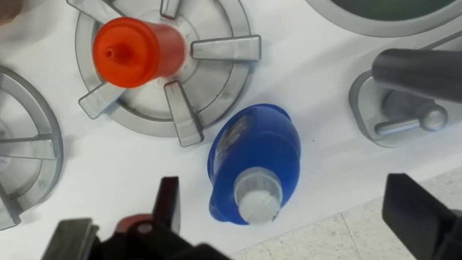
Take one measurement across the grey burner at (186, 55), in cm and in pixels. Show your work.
Physical size ≈ 13.5 cm
Opposite edges: (76, 55), (260, 55)
Size in the image = 260 − 76 = 184 px
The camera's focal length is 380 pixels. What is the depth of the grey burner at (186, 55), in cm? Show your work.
Depth = focal length × physical size / size in the image = 380 × 13.5 / 184 = 27.9 cm
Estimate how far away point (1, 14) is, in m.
0.249
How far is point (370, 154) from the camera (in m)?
0.288
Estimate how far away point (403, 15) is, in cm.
27.2
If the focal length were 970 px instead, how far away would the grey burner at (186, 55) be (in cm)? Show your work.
Depth = focal length × physical size / size in the image = 970 × 13.5 / 184 = 71.2 cm
